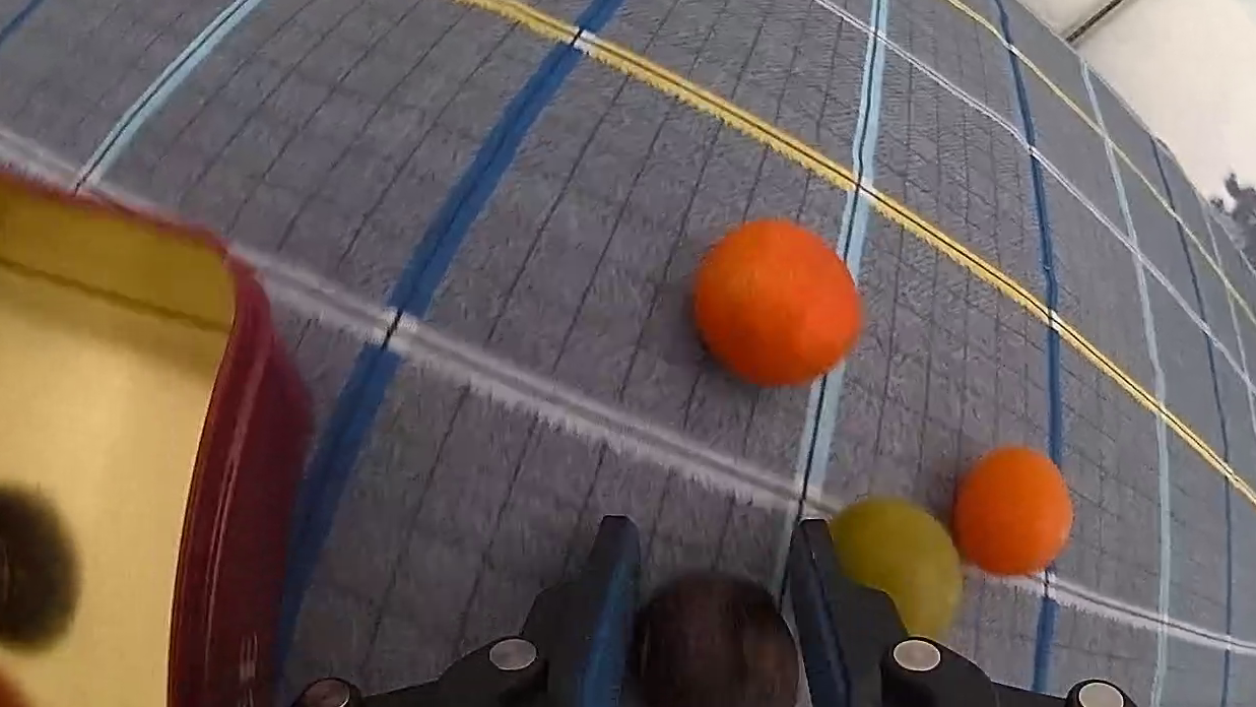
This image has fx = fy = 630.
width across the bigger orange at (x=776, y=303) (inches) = 1.5
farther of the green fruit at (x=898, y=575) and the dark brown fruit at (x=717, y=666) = green fruit
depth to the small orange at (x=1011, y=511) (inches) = 5.9
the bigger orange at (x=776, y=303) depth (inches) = 5.2
